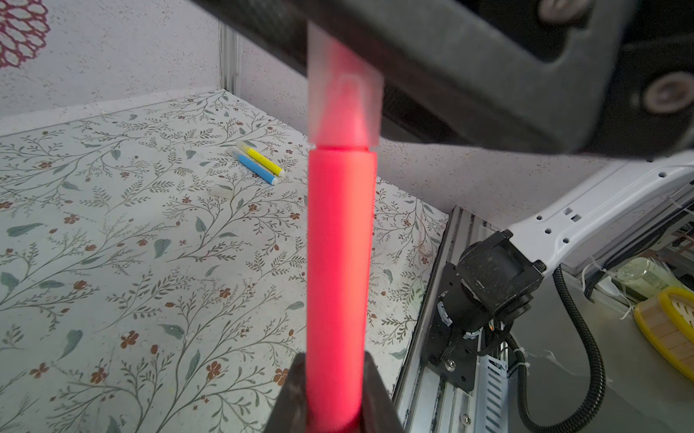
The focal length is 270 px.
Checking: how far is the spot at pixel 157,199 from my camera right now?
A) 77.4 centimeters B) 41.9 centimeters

B

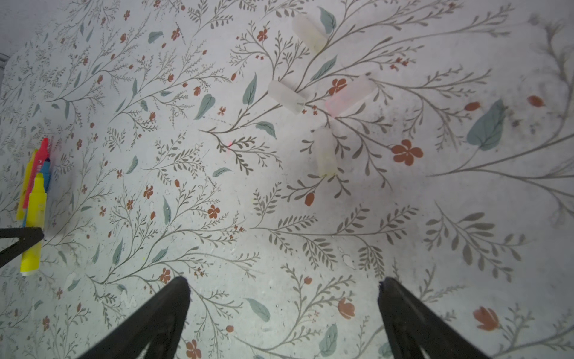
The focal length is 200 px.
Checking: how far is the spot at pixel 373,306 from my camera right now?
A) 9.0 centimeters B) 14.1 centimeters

B

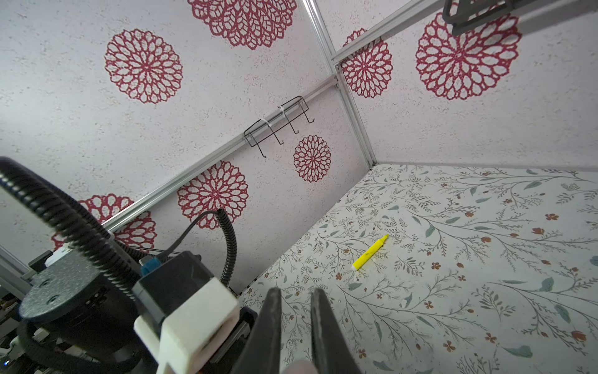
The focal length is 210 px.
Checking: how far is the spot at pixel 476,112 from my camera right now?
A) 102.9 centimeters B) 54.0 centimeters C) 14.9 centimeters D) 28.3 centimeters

B

